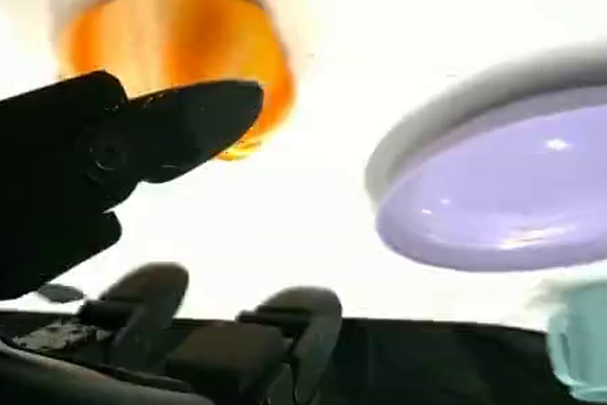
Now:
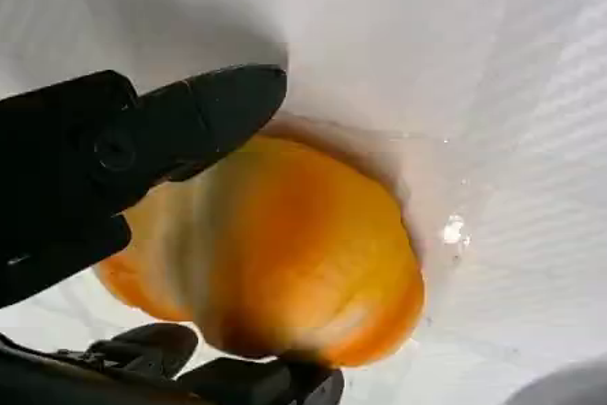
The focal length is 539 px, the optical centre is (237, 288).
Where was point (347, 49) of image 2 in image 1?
out of view
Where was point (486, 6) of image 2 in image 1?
out of view
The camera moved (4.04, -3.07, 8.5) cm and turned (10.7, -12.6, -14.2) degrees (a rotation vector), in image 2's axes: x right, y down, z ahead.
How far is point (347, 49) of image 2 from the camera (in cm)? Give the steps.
Match in image 1: out of view, so can't triangulate
Depth ≈ 10.7 cm
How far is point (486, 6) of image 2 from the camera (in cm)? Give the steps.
Match in image 1: out of view, so can't triangulate
Depth ≈ 9.1 cm
